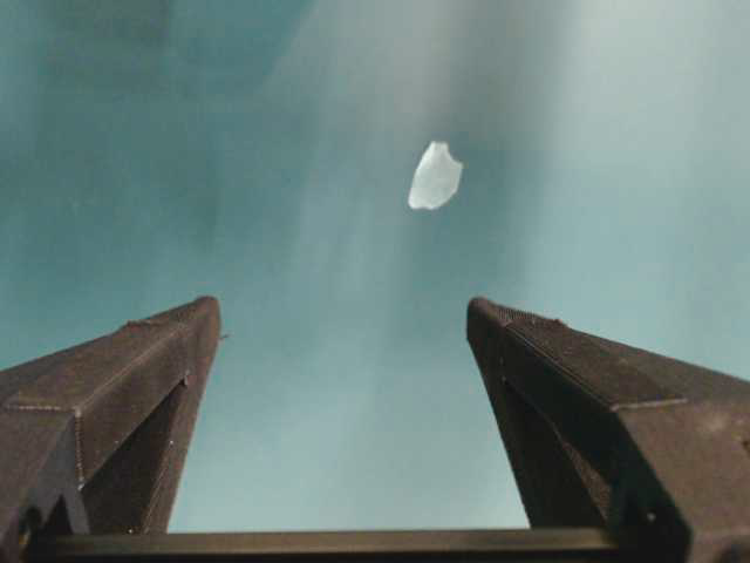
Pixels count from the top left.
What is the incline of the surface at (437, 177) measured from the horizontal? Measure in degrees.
0°.
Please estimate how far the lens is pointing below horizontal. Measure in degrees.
82°.
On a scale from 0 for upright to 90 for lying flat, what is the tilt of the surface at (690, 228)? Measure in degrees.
90°.
